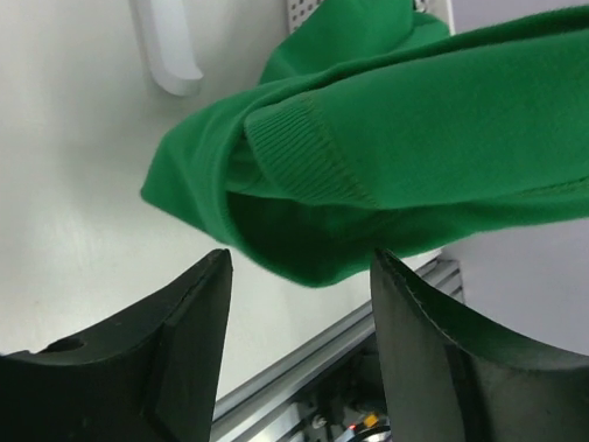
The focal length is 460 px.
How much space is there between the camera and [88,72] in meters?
0.303

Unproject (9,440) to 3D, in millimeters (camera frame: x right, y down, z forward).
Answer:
(-28, 22, 45)

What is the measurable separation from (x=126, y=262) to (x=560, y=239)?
1.989ft

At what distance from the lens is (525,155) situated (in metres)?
0.109

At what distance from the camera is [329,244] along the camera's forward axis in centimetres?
16.6

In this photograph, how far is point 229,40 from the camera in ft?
1.295

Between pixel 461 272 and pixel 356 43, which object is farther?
pixel 461 272

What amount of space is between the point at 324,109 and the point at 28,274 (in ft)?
0.777

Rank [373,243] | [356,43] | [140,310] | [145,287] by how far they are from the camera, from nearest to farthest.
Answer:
[140,310] → [373,243] → [145,287] → [356,43]

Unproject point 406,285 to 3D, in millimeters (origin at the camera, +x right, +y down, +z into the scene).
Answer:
(27, 15, 110)

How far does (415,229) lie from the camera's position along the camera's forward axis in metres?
0.157

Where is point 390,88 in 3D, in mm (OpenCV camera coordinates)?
(25, -34, 116)

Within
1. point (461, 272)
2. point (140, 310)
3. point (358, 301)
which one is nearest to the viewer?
point (140, 310)

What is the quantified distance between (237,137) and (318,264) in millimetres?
55

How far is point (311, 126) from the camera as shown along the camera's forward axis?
12.1 cm

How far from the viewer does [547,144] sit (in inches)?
4.20

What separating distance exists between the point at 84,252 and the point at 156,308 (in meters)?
0.231

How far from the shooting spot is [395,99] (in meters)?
0.114

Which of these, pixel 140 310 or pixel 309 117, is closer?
pixel 140 310

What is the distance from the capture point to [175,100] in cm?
35.4

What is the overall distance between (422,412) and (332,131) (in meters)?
0.070

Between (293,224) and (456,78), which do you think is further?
(293,224)

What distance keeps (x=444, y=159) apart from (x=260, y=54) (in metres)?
0.347
